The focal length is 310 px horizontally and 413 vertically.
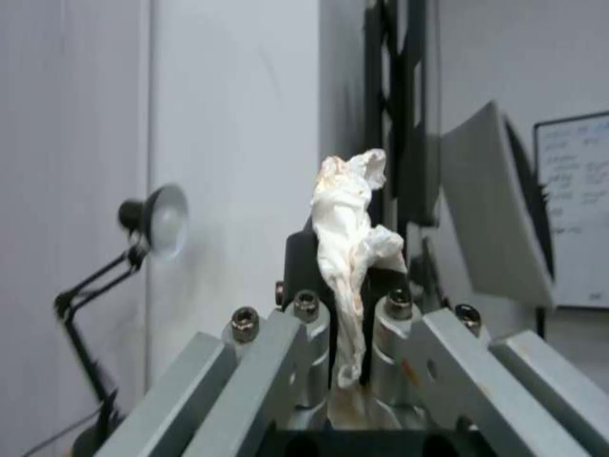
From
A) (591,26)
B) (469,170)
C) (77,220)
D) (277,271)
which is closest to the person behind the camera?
(277,271)

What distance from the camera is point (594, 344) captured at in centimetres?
207.4

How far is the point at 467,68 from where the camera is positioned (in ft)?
8.015

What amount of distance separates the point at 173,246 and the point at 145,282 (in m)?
0.273

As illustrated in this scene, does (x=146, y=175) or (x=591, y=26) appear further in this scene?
(x=591, y=26)

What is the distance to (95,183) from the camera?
1.003m

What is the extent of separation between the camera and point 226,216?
31.49 inches

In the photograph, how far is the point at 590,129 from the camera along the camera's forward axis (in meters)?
2.026

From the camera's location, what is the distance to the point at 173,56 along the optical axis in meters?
0.888

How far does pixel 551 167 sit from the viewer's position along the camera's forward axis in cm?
211.2

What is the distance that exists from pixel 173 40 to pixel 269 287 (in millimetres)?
612

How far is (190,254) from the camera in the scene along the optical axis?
2.785 ft

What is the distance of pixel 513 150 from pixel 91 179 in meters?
1.634

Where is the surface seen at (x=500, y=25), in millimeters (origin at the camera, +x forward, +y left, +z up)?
(2353, -1488, 1165)

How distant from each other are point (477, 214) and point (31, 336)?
1.828 m

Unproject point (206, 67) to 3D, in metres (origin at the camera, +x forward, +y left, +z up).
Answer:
(0.834, 0.269, 0.325)

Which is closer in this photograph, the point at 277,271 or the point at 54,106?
the point at 277,271

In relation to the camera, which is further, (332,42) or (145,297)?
(145,297)

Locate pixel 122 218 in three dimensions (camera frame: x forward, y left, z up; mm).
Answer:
(694, 414, 15)

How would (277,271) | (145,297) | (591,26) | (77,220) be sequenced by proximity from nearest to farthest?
(277,271), (145,297), (77,220), (591,26)

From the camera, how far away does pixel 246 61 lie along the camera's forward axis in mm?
780

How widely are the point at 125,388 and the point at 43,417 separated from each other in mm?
337

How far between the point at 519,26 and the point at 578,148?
0.802m
